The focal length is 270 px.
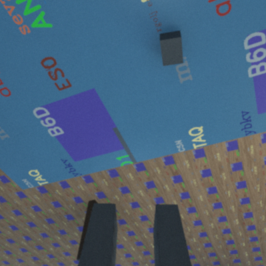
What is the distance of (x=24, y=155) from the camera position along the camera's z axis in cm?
51.6

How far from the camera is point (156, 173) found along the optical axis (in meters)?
1.45

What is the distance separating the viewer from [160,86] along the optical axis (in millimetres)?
400

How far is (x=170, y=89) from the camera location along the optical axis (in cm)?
40.1

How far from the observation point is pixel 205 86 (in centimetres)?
39.5

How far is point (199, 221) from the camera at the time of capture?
1733mm

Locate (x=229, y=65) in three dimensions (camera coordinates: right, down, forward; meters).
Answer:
(0.133, -0.093, 0.372)

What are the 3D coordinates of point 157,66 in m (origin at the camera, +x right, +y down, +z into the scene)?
(0.035, -0.093, 0.378)

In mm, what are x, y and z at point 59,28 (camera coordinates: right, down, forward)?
(-95, -136, 351)

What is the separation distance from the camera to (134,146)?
483 millimetres

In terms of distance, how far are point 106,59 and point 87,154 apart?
197mm

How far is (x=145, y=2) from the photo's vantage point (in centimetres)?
32.5

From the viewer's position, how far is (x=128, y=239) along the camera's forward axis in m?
1.94
